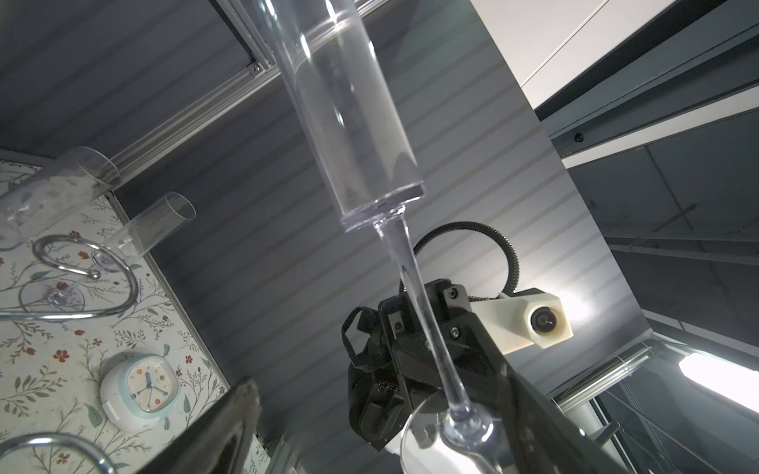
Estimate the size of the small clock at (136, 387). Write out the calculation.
Actual span: about 10.2 cm
Opposite edges: (124, 360), (153, 424)
Apparent span = sqrt((153 - 124)^2 + (424 - 360)^2) = 70 px
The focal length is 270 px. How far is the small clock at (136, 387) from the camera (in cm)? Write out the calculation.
Distance from the camera = focal length * actual span / apparent span = 270 * 10.2 / 70 = 39.3 cm
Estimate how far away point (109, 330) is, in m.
0.448
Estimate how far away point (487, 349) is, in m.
0.164
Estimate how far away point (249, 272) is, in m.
0.658
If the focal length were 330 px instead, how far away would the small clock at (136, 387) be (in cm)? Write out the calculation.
Distance from the camera = focal length * actual span / apparent span = 330 * 10.2 / 70 = 48.1 cm
